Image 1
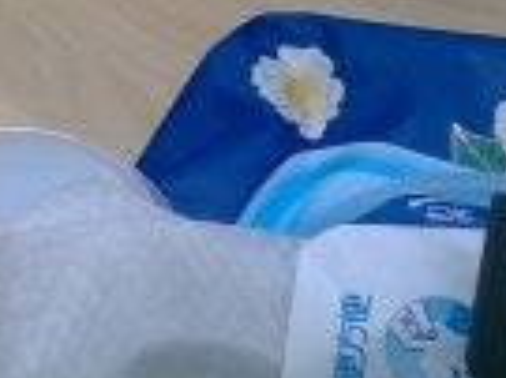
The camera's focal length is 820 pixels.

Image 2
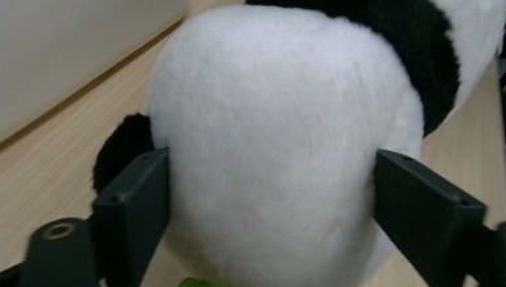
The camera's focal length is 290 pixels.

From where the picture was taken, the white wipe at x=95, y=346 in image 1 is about 12.0 centimeters away.
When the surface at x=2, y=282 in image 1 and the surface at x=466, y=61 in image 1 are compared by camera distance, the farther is the surface at x=466, y=61 in image 1.
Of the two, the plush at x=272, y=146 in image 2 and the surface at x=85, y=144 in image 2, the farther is the surface at x=85, y=144 in image 2.
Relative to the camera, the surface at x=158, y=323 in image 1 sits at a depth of 12.3 centimeters.
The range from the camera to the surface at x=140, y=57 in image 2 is 25.1 centimeters.
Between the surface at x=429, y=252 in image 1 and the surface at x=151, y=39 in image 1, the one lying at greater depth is the surface at x=151, y=39 in image 1.
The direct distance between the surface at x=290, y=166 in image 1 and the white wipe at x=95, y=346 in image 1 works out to 7.2 centimeters.
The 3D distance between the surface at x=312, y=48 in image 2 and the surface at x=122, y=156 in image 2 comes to 8.3 centimeters.
